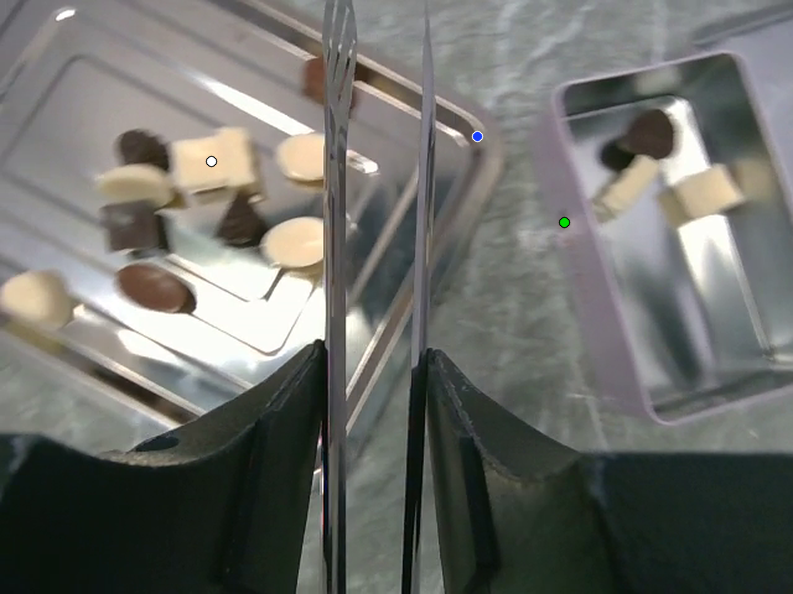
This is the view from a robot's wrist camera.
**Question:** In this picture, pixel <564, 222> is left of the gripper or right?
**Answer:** right

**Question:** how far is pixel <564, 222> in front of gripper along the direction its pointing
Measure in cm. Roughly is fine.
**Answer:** 13

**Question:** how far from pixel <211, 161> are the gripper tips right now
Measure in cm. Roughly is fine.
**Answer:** 18

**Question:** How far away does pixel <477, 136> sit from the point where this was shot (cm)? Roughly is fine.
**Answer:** 30

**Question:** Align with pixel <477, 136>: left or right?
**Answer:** right

